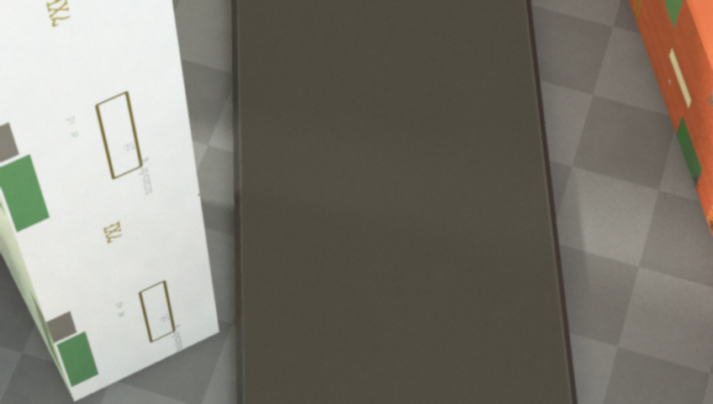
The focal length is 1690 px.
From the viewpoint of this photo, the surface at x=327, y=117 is 411 millimetres away.
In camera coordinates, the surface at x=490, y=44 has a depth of 422 millimetres.
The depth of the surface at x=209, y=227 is 406 millimetres.
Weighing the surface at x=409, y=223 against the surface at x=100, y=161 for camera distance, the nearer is the surface at x=100, y=161.
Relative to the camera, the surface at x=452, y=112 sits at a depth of 413 millimetres.
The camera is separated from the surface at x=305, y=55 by 420 millimetres.
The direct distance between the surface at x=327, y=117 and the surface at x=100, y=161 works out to 114 millimetres.
